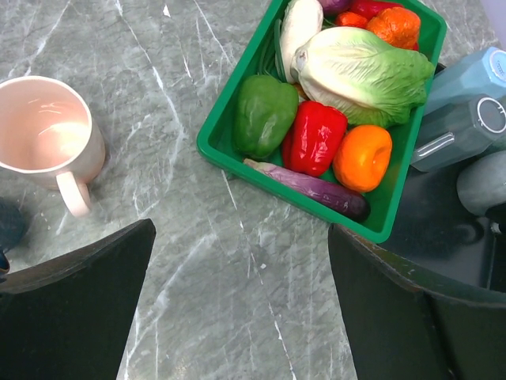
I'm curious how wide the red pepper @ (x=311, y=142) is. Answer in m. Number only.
0.060
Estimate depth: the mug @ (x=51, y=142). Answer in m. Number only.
0.337
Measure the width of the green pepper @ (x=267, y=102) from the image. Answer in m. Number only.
0.064
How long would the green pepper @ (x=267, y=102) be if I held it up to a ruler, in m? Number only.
0.091
